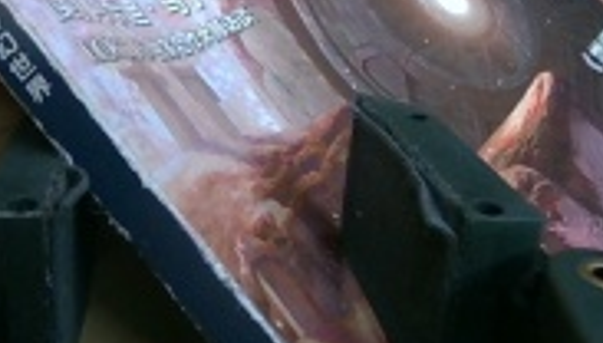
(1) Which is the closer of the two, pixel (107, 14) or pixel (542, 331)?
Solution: pixel (542, 331)
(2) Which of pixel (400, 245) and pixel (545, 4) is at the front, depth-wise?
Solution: pixel (400, 245)
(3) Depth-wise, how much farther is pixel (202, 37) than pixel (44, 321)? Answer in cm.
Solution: 4.9
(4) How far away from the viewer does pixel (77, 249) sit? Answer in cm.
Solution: 7.9
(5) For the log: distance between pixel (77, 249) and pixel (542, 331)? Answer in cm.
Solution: 4.7
